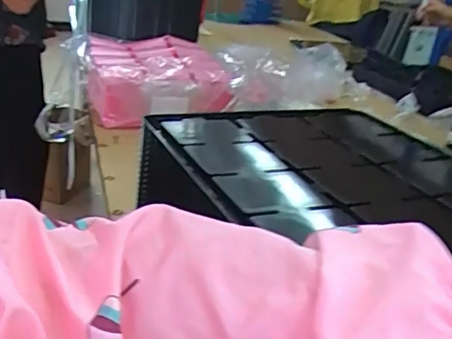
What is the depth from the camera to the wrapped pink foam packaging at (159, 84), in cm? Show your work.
Opposite edges: (87, 80), (230, 80)
Physical span across the view ≈ 35.3 cm
Apparent span = 230 - 87 = 143 px
Focal length ≈ 520 px
Depth = focal length · physical span / apparent span = 520 · 35.3 / 143 = 128.4 cm
